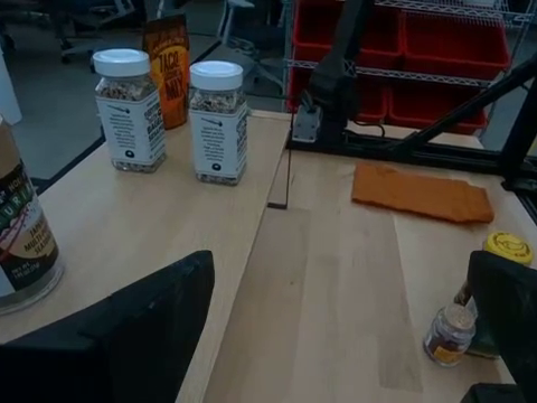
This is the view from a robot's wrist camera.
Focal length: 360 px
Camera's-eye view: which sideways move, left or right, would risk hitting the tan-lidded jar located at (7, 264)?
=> Left
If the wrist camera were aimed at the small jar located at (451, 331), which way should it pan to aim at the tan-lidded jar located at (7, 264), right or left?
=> Left
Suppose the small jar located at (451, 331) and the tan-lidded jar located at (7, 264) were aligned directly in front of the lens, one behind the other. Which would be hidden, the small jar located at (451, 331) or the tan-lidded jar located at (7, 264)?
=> The small jar
